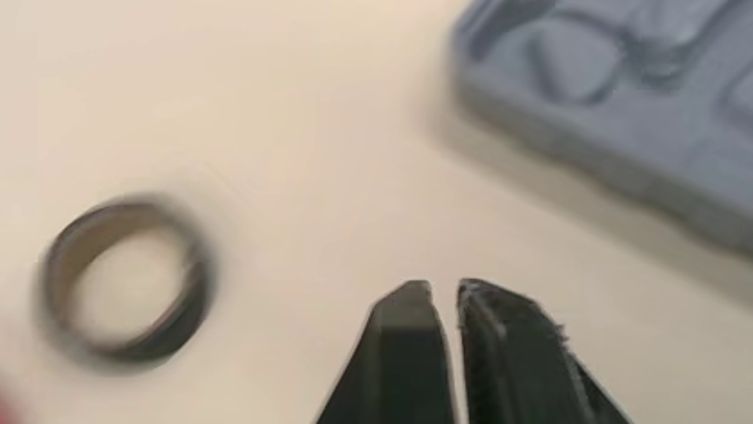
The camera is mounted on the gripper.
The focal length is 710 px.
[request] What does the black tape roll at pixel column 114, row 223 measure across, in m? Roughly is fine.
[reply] 0.04 m.
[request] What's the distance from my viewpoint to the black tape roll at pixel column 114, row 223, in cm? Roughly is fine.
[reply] 18 cm.
